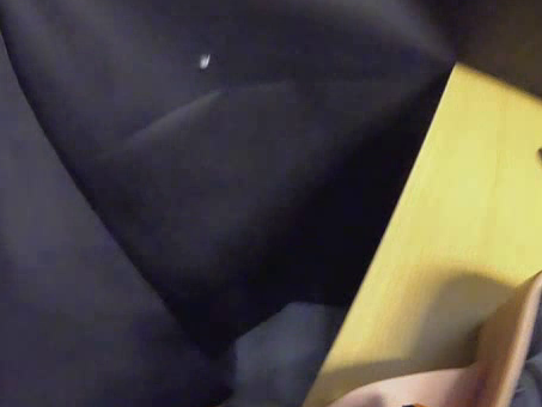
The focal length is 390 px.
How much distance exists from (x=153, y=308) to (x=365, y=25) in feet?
1.518

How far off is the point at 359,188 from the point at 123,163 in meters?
0.378

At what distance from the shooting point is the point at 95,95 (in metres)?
0.327

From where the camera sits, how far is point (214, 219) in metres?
0.511

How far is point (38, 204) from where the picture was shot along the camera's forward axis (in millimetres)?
312

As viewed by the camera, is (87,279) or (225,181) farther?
(225,181)

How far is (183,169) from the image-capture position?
44.2 cm

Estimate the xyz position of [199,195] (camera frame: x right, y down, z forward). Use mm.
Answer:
(-89, -12, 476)

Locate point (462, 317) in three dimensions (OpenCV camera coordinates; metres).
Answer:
(0.127, 0.086, 0.227)

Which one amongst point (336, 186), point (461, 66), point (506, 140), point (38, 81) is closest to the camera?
point (38, 81)

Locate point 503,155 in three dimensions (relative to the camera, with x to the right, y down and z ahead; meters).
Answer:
(0.229, -0.062, 0.337)

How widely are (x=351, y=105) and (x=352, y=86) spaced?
3.4 centimetres

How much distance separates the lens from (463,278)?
0.248m

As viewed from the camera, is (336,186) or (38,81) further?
(336,186)

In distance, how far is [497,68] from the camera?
0.404 metres

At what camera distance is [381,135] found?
0.542 metres

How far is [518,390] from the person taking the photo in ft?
0.443

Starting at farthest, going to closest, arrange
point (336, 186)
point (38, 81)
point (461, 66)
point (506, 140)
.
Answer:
point (336, 186) > point (461, 66) > point (506, 140) > point (38, 81)

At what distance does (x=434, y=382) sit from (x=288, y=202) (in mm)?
427

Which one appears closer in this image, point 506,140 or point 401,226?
point 401,226

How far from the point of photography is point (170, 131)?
1.321 feet

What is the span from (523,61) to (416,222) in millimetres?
294

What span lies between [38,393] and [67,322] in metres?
0.113
